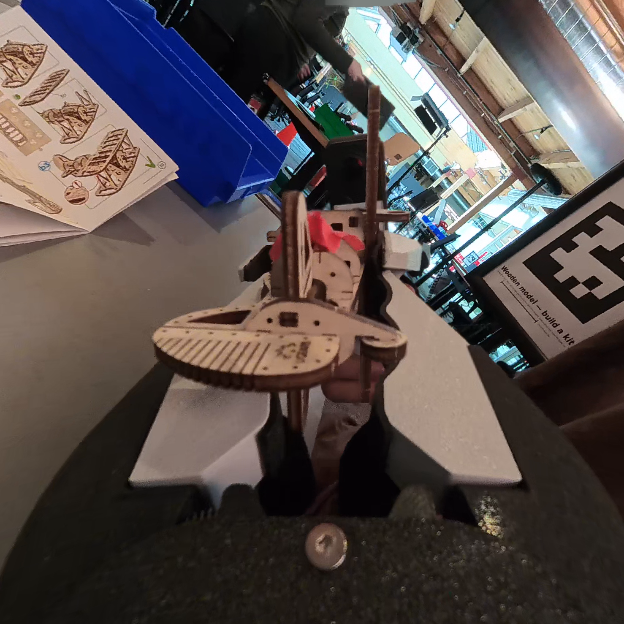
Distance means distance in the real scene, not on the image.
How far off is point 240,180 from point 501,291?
0.465 metres

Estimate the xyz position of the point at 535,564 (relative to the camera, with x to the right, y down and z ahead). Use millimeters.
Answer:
(32, 36, 47)

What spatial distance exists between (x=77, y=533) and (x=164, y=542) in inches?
0.66

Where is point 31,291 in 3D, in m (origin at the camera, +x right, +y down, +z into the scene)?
(-0.165, -0.012, 0.211)

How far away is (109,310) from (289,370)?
0.215 m

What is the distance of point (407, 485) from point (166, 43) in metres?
0.693

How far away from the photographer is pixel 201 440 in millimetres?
71

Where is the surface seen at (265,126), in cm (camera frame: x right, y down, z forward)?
(-7.6, -31.0, 57.2)

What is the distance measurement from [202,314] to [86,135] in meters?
0.282

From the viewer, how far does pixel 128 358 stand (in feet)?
0.741

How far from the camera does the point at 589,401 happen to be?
269 mm

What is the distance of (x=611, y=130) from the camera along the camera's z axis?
319.6cm

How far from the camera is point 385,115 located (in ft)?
5.649

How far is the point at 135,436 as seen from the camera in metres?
0.072

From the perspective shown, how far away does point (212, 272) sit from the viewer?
36.1 centimetres

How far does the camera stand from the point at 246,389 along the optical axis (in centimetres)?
7.1

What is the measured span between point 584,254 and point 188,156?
1.922 feet

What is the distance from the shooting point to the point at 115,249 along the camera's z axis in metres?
0.284
